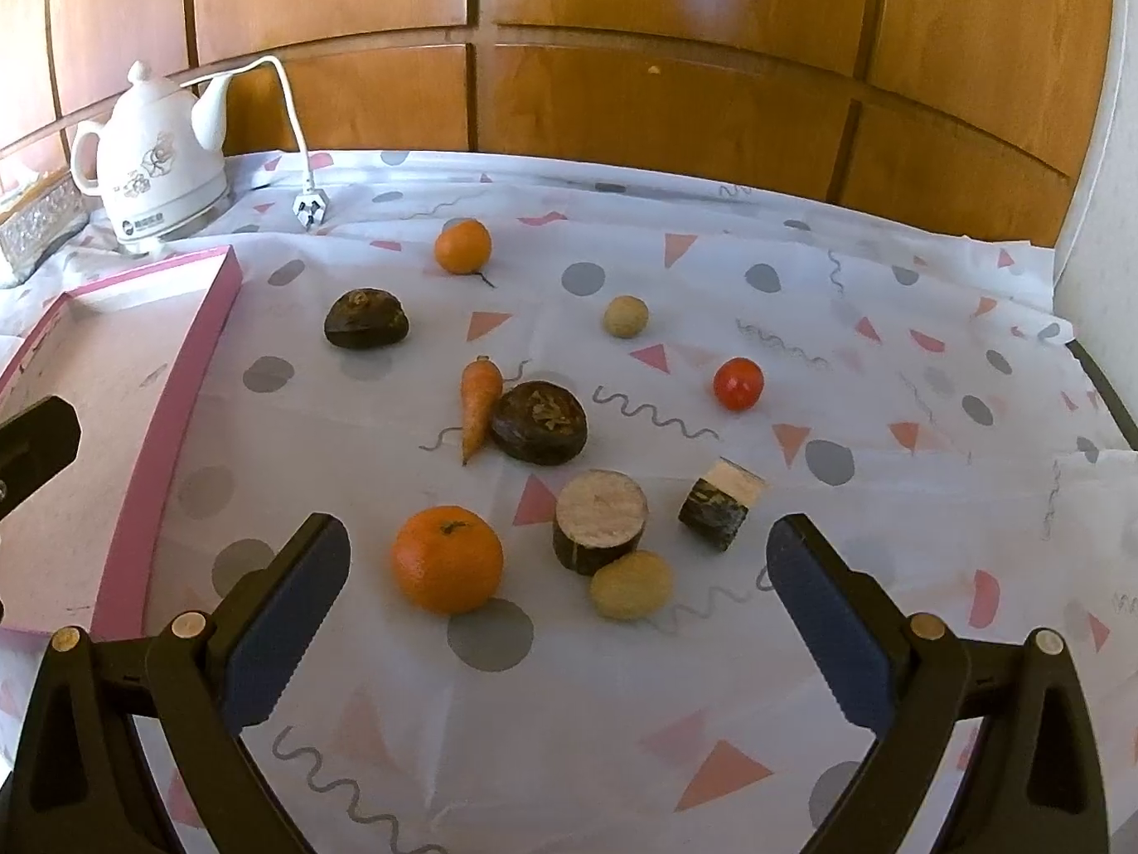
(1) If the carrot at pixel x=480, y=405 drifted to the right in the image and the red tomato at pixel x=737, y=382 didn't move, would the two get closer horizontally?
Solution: Yes
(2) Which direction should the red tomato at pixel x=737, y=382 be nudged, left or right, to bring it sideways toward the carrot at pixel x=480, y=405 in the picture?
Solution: Left
